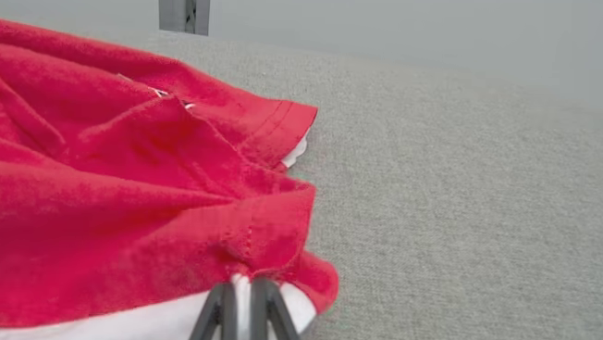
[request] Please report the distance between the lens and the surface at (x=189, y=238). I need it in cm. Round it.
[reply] 11 cm from the camera.
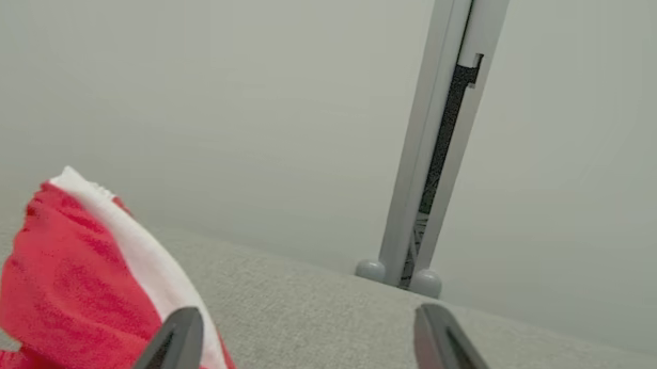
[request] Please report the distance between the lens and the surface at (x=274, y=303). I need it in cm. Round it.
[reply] 32 cm from the camera.
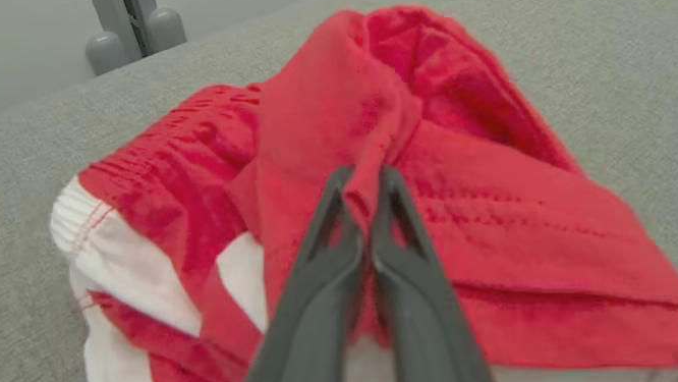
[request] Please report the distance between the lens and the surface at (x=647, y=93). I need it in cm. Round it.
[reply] 27 cm from the camera.
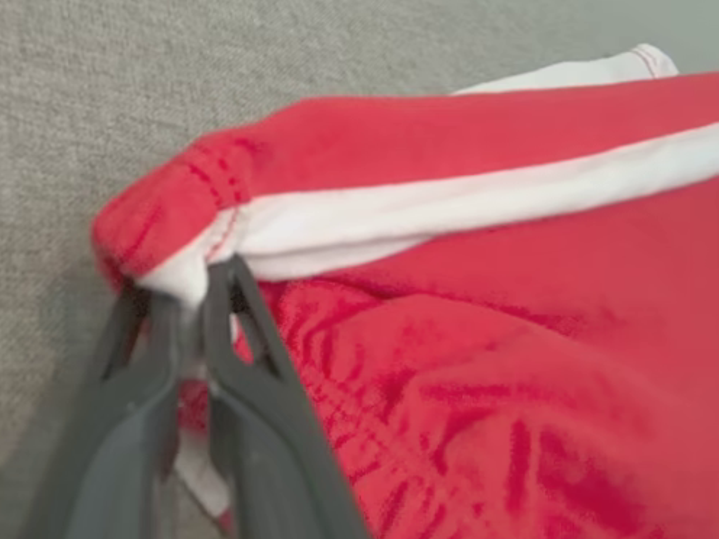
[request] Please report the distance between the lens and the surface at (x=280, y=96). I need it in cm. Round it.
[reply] 17 cm from the camera.
